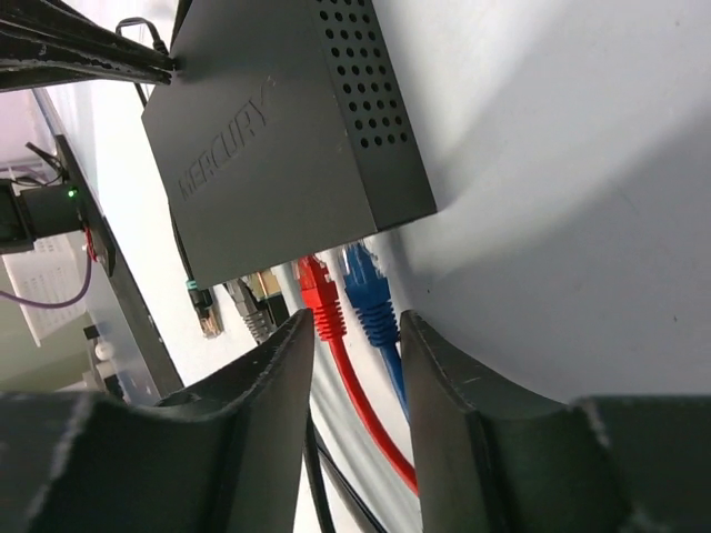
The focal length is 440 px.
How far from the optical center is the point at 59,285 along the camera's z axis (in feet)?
2.593

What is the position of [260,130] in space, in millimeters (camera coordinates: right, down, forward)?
(-34, -48, 148)

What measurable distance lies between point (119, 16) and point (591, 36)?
31.4cm

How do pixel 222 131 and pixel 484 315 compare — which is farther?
pixel 222 131

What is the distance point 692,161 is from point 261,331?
0.188 m

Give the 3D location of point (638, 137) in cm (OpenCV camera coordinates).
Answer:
(5.5, -2.6, 8.6)

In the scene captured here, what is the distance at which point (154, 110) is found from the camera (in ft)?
0.721

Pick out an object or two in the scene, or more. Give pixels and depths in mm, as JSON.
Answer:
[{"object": "red plug", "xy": [320, 294], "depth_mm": 166}, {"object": "blue plug", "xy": [370, 294], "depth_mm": 143}]

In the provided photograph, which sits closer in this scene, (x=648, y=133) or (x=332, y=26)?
(x=648, y=133)

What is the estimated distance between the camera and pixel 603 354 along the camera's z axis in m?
0.101

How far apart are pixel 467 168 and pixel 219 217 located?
0.377 ft

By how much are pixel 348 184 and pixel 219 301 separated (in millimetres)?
193

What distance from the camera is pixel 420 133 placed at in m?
0.128

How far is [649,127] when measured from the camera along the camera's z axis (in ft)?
0.275

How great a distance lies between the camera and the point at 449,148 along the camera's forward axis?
0.122 metres

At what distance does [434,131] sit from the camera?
124mm

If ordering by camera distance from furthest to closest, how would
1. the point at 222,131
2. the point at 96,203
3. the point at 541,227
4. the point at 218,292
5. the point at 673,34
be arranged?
1. the point at 96,203
2. the point at 218,292
3. the point at 222,131
4. the point at 541,227
5. the point at 673,34

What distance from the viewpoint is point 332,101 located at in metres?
0.118
